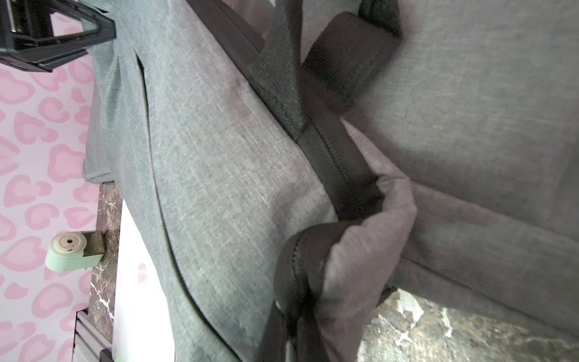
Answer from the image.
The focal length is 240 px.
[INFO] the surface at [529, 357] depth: 132 millimetres
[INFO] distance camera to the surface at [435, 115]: 118 millimetres
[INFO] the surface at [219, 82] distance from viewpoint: 116 millimetres
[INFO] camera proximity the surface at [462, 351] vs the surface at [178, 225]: The surface at [178, 225]
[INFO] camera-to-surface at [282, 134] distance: 108 millimetres
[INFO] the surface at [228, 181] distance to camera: 110 millimetres
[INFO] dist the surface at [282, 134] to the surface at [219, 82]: 41 millimetres
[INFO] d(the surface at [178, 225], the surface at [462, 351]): 182 millimetres
